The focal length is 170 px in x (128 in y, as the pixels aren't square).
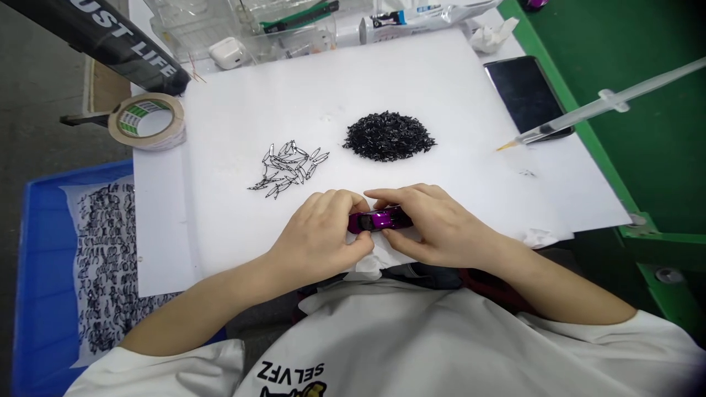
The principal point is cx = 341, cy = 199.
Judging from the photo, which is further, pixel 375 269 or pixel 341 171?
pixel 341 171

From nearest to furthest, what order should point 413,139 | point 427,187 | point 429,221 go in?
1. point 429,221
2. point 427,187
3. point 413,139

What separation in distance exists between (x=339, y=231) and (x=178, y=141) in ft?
0.971

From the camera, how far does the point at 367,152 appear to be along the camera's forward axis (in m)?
0.211

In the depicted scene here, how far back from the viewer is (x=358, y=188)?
0.208 metres

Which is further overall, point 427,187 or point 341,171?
point 341,171

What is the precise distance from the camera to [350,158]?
8.48 inches

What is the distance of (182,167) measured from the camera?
0.842ft

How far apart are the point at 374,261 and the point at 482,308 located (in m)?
0.166

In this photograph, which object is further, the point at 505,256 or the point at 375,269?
the point at 375,269

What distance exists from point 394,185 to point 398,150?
0.181ft

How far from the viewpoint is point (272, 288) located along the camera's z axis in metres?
0.132

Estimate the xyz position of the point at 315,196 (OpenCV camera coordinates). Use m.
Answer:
(-0.027, -0.004, 0.183)

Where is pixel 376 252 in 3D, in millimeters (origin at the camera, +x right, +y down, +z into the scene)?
(39, 77, 190)

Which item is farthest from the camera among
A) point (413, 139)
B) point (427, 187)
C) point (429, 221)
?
point (413, 139)

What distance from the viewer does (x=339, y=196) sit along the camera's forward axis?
0.508 feet

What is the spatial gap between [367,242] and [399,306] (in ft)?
0.571

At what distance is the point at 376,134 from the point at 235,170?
0.607 ft

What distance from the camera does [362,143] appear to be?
0.692 ft

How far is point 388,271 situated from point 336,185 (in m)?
0.233

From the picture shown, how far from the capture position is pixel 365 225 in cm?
18.8

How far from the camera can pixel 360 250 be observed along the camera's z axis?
15.6 centimetres

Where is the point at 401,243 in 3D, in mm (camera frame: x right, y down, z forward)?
(55, 53, 158)
